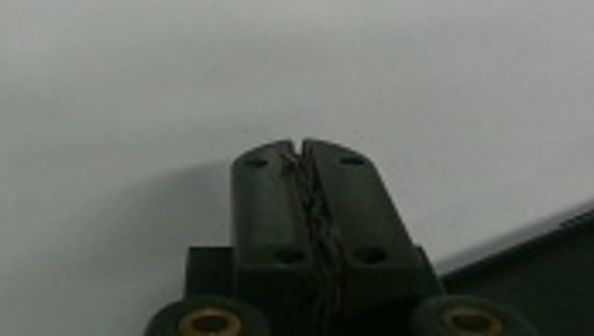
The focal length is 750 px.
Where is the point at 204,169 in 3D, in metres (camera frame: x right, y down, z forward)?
(-0.014, 0.000, 0.114)

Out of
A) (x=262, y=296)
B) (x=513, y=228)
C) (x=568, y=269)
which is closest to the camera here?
(x=262, y=296)

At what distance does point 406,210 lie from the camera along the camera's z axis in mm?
116

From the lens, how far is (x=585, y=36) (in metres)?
0.134

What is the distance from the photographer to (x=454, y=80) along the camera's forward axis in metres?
0.127

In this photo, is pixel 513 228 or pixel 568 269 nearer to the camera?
pixel 568 269

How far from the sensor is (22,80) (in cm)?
11.7

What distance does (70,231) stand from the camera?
10.7cm

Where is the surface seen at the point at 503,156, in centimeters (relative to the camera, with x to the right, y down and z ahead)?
(3.2, -0.2, 12.2)

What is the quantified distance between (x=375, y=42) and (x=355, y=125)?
0.054ft

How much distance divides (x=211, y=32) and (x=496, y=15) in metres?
0.050

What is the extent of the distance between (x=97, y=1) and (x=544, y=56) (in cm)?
7.7

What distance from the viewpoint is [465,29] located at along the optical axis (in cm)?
13.2

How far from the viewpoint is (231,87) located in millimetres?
121

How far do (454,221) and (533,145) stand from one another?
0.020 metres

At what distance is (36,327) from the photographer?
100 millimetres

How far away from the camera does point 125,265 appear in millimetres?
106

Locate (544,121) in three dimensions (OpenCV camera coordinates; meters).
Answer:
(0.040, -0.007, 0.125)

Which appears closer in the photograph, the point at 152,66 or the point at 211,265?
the point at 211,265

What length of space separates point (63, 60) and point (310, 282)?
0.065 metres

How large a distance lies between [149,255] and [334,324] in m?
0.039

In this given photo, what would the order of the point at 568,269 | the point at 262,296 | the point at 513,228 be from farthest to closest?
the point at 513,228 → the point at 568,269 → the point at 262,296

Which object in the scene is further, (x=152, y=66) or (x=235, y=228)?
(x=152, y=66)
